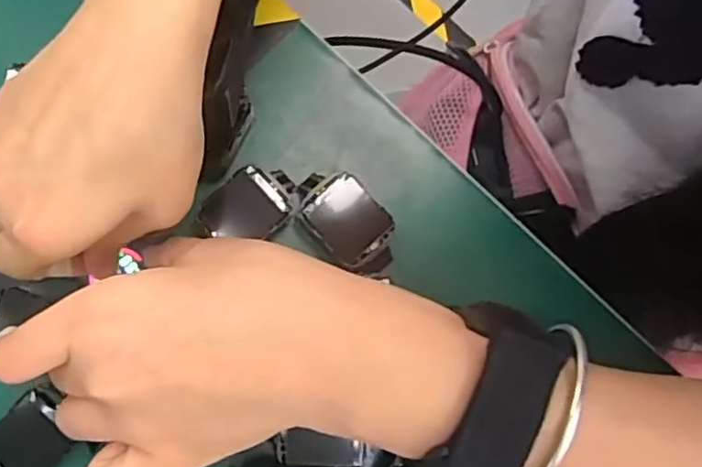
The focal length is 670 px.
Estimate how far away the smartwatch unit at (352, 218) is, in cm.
31.2
